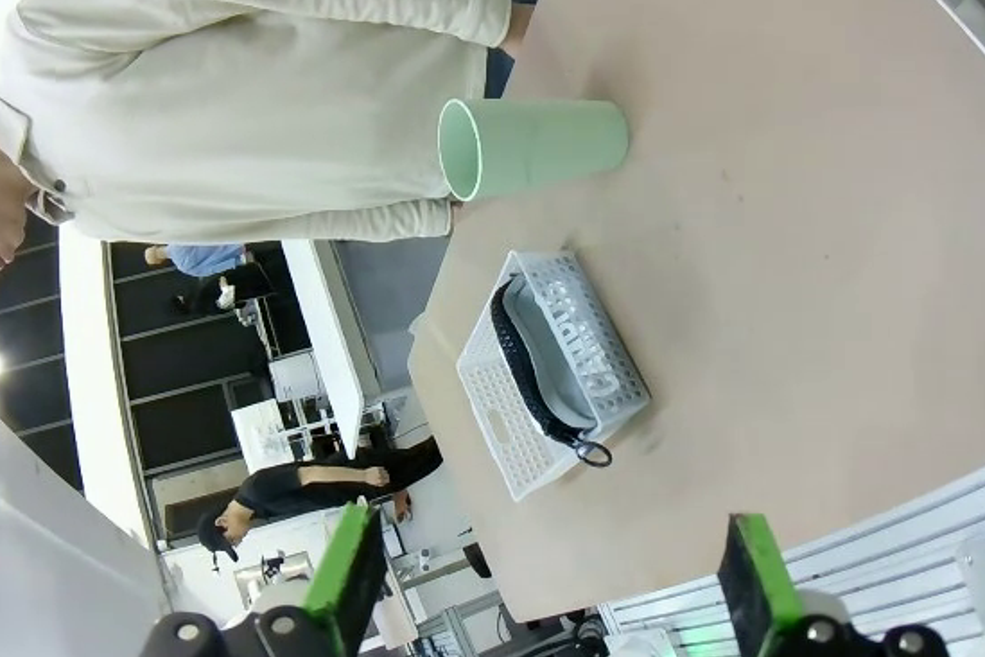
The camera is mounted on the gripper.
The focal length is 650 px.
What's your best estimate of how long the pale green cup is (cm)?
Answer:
15.9 centimetres
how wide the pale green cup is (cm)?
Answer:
6.9 centimetres
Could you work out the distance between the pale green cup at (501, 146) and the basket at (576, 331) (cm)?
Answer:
19.9 centimetres
